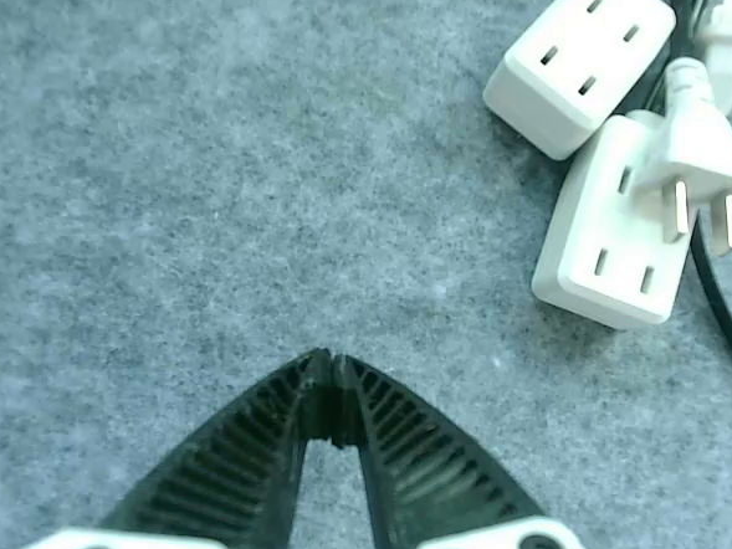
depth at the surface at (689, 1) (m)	0.150
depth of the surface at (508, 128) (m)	0.151
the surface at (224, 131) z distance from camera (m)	0.148
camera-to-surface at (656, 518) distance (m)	0.137
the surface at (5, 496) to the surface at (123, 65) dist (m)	0.110
